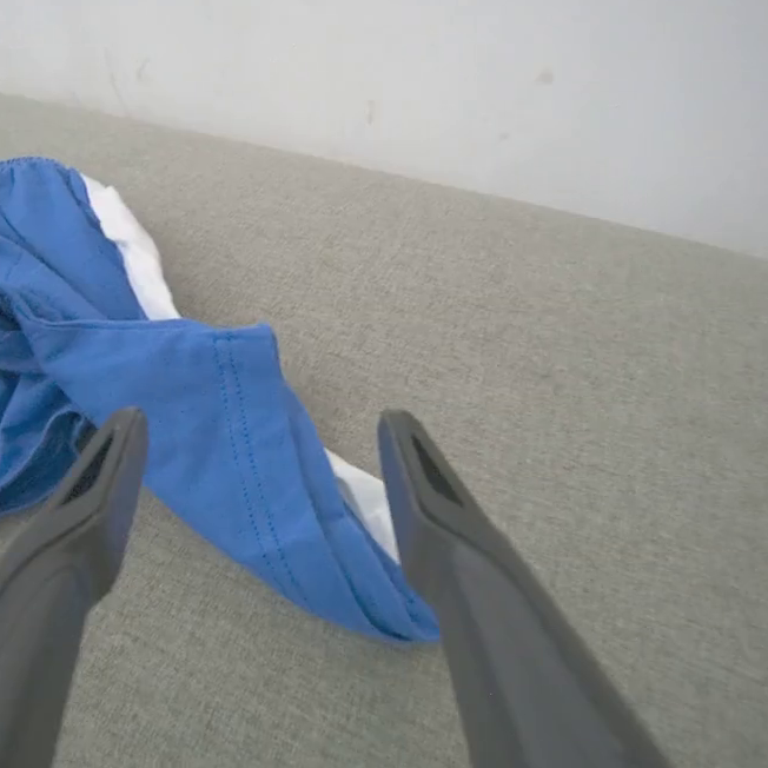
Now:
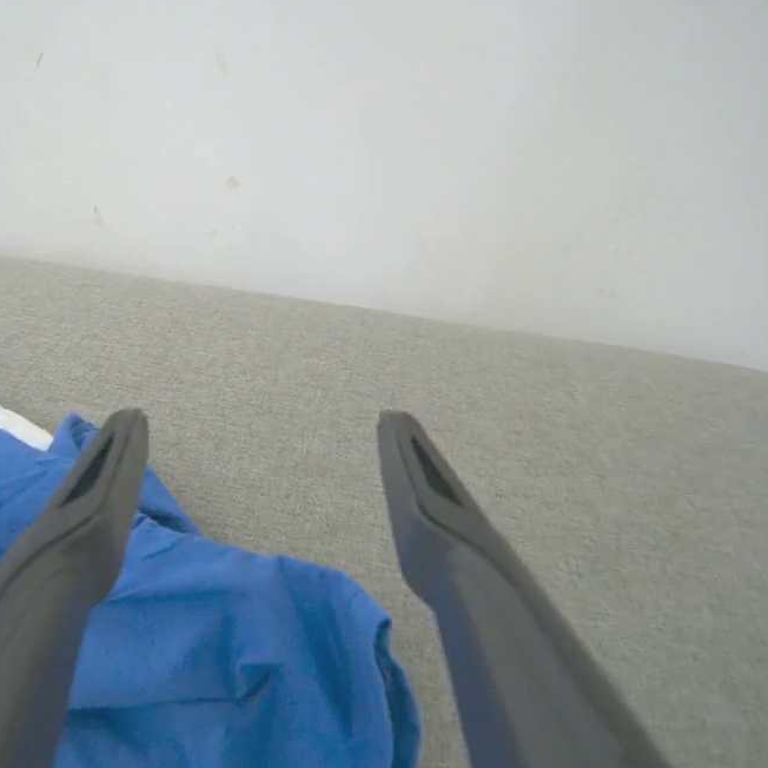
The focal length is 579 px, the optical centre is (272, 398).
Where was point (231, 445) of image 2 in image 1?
[600, 386]
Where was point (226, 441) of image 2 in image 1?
[593, 380]
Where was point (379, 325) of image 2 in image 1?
[728, 264]
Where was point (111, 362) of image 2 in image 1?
[438, 275]
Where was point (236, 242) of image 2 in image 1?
[528, 149]
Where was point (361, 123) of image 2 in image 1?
[738, 14]
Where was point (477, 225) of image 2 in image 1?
out of view
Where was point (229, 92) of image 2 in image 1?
out of view
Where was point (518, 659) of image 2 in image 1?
on the gripper
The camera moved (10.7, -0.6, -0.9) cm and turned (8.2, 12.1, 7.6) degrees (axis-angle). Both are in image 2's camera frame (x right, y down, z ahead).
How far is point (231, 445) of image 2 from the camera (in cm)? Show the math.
In image 1: (600, 386)
Lens distortion: small
With the camera's turn undone = (600, 386) rotated by (-8.2, -12.1, -7.6) degrees = (456, 435)
Parallax in x = 456 - 231 = 225 px
Pixels from centre = 456 - 272 = 184 px
Depth = (focal length * move right - pixels from centre * move ahead) / parallax = (579 * 10.7 - 184 * (-0.9)) / 225 = (6195.3 - (-165.6)) / 225 = 6360.9 / 225 = 28.3 cm
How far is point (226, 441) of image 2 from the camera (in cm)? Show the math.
In image 1: (593, 380)
Lens distortion: small
With the camera's turn undone = (593, 380) rotated by (-8.2, -12.1, -7.6) degrees = (449, 430)
Parallax in x = 449 - 226 = 223 px
Pixels from centre = 449 - 272 = 177 px
Depth = (focal length * move right - pixels from centre * move ahead) / parallax = (579 * 10.7 - 177 * (-0.9)) / 223 = (6195.3 - (-159.3)) / 223 = 6354.6 / 223 = 28.5 cm
